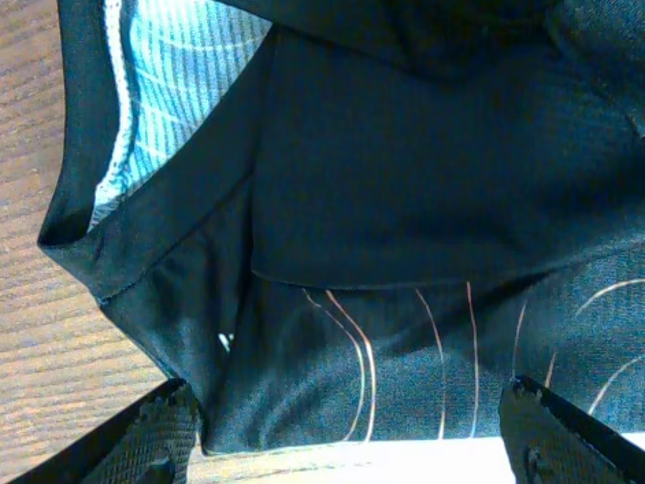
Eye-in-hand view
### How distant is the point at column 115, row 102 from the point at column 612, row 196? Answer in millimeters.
114 millimeters.

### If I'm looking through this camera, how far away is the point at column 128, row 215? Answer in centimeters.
11.6 centimeters.

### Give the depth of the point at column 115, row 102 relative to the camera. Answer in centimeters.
10.8 centimeters.

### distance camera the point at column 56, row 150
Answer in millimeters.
117 millimeters.

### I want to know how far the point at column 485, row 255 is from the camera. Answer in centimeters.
9.8 centimeters.

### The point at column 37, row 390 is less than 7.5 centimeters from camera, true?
No.

